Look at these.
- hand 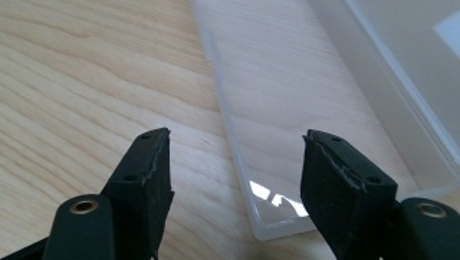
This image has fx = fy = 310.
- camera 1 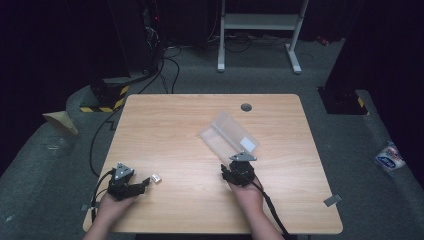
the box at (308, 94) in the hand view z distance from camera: 15 centimetres
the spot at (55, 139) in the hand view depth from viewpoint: 14 centimetres
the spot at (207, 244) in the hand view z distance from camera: 11 centimetres
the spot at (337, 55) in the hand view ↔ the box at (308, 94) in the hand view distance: 3 centimetres
